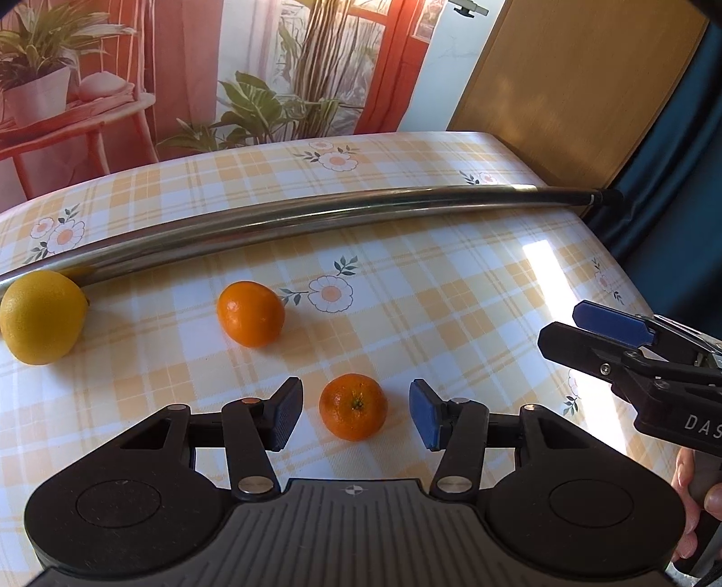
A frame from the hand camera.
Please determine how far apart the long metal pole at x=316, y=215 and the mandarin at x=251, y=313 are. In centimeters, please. 9.5 cm or so.
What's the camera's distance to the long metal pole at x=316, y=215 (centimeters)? 23.5 cm from the camera.
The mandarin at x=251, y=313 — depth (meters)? Depth: 0.175 m.
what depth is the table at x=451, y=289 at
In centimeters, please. The depth is 25.5 cm.
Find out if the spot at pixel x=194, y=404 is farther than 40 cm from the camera no
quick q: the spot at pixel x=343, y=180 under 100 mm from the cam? no
